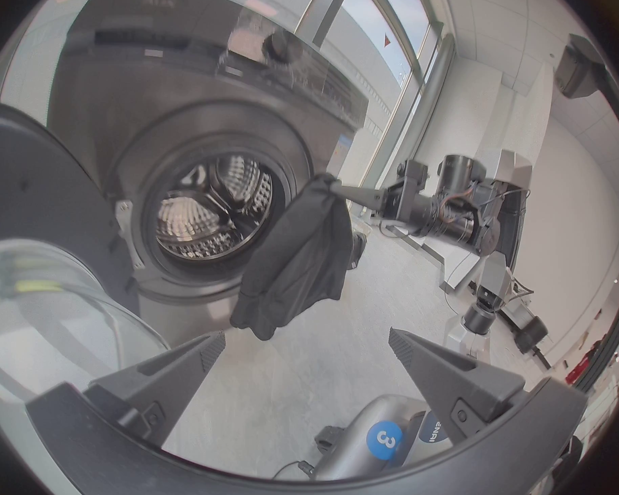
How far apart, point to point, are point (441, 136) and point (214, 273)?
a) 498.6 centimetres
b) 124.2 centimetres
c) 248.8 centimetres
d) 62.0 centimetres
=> c
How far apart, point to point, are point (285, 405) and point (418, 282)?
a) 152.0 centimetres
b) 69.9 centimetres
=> a
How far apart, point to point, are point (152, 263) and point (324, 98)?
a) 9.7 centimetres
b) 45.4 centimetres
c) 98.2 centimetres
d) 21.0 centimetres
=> b
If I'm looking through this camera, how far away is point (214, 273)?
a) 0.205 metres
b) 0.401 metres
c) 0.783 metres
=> b
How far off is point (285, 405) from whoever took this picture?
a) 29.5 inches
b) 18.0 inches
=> b
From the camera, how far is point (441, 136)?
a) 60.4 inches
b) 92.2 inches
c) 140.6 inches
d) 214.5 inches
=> a
